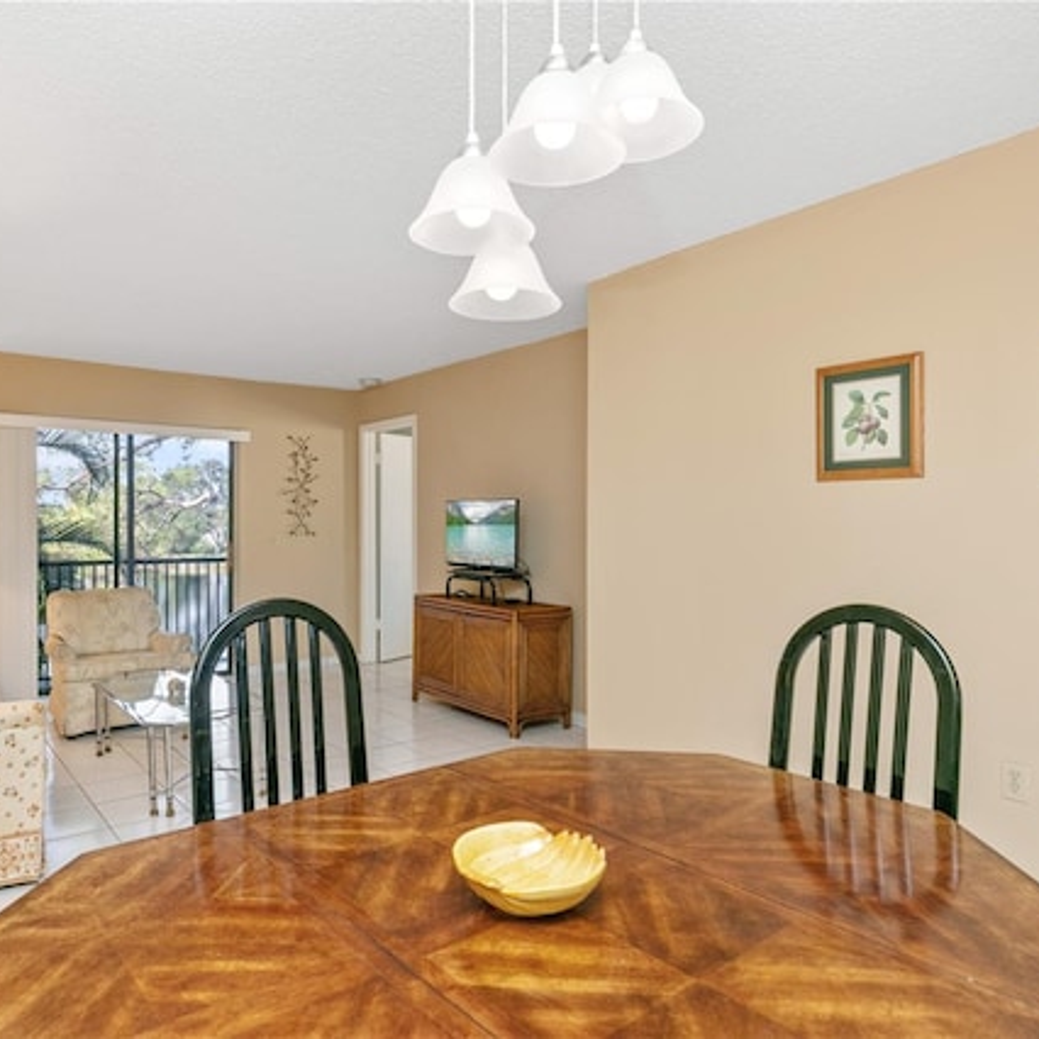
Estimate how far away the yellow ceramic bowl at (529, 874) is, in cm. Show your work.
Opposite edges: (452, 865), (607, 865)
Actual span ~ 22.7 cm
Span in pixels = 607 - 452 = 155 px
Focal length ~ 790 px
Depth = focal length * actual span / span in pixels = 790 * 22.7 / 155 = 115.7 cm
